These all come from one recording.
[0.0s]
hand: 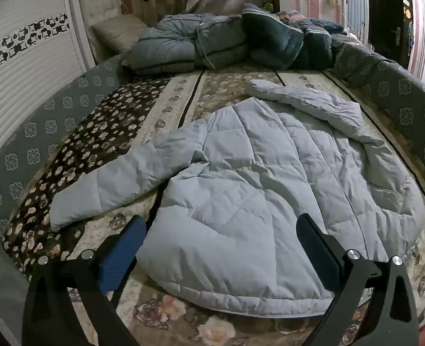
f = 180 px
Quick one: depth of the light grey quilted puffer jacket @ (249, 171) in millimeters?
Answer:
374
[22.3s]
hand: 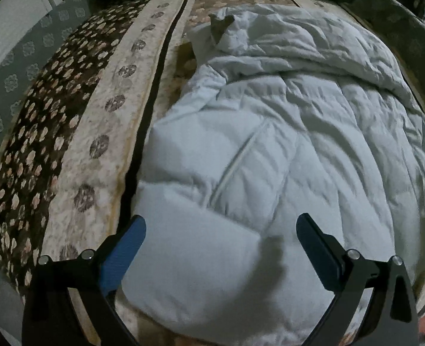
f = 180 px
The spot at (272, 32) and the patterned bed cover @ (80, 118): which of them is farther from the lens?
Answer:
patterned bed cover @ (80, 118)
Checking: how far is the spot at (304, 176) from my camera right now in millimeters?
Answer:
158
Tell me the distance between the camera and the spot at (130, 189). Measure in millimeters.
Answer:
232
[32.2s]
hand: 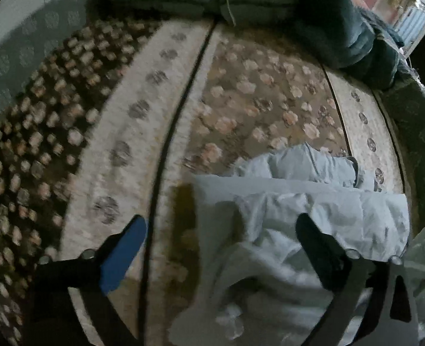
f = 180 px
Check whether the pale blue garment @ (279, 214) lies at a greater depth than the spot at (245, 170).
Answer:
No.
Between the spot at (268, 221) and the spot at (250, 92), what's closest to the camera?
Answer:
spot at (268, 221)
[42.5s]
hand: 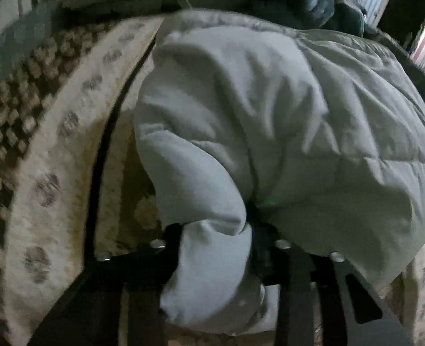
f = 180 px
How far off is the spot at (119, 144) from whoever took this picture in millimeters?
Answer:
216
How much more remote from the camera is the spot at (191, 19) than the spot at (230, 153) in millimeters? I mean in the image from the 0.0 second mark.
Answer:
594
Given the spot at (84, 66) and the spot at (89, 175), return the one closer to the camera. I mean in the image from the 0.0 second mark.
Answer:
spot at (89, 175)
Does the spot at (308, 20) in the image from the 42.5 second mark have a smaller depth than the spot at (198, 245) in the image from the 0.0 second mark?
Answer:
No.
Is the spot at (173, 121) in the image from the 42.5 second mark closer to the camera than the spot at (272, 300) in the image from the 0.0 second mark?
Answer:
Yes.
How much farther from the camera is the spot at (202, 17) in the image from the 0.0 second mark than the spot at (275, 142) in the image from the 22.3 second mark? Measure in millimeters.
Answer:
865
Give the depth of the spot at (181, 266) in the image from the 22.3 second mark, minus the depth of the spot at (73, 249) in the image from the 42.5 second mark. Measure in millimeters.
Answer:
-32
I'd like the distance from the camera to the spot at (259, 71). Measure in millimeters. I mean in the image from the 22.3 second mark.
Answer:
228
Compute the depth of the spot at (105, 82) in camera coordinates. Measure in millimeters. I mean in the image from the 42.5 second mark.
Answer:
269
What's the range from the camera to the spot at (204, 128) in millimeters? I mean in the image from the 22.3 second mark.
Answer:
187
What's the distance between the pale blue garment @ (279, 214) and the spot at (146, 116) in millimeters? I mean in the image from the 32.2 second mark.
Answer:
304
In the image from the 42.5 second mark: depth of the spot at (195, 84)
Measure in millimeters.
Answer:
102
